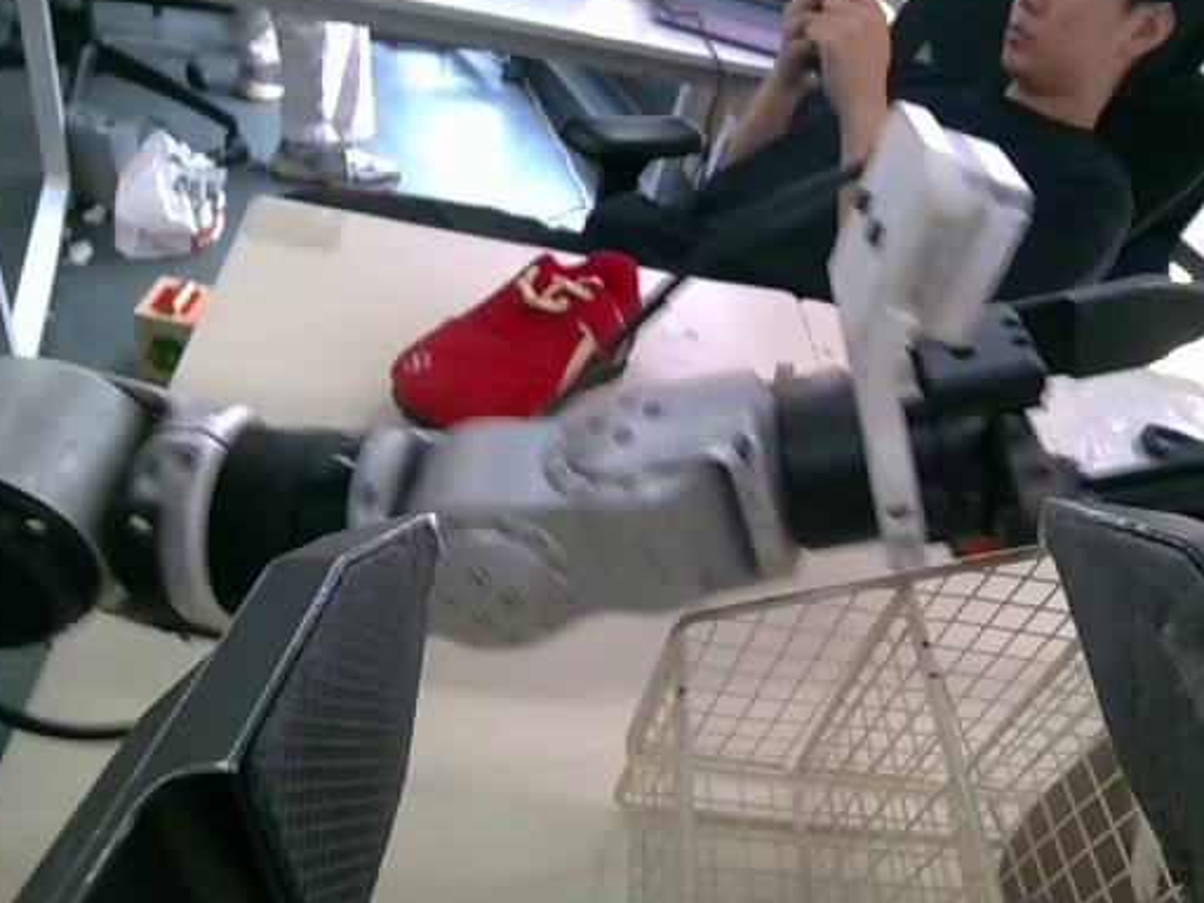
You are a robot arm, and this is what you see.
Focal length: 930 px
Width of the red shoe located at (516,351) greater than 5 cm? Yes.
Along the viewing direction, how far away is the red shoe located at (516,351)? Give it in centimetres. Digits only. 49.7
